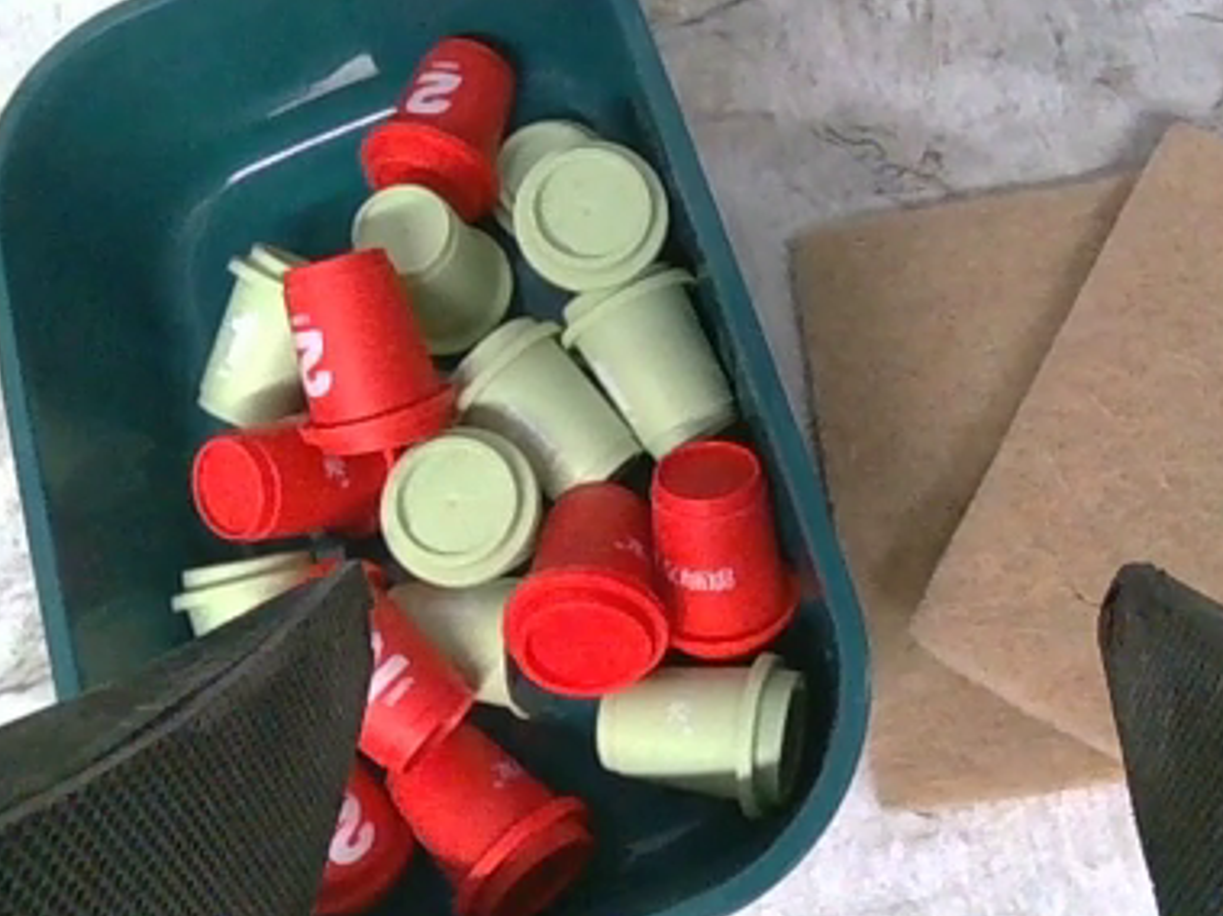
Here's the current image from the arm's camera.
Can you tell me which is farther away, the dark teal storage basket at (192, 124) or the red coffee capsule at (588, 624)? Of the dark teal storage basket at (192, 124) and the red coffee capsule at (588, 624), the more distant from the viewpoint is the dark teal storage basket.
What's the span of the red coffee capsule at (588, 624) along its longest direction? The longest side of the red coffee capsule at (588, 624) is approximately 0.046 m.
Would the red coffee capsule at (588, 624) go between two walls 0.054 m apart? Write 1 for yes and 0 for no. 1
